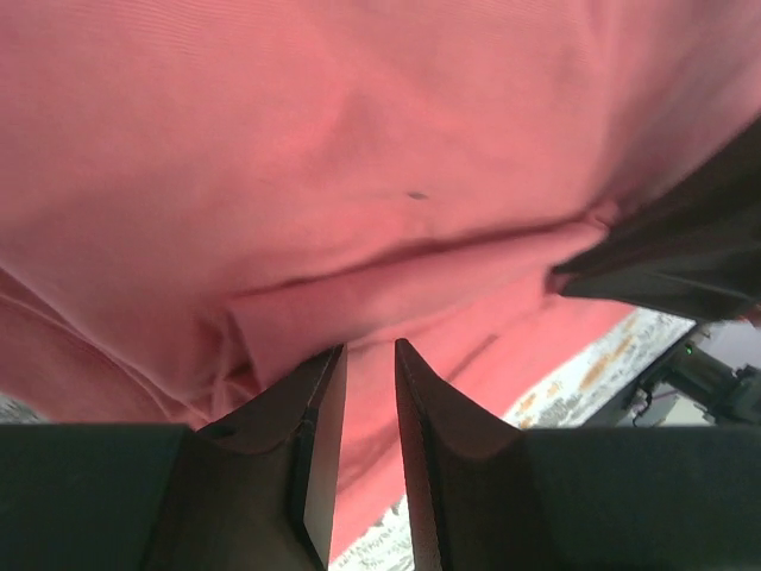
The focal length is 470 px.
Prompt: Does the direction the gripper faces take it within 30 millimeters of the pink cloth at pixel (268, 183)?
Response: No.

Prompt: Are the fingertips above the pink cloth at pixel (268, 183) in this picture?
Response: No.

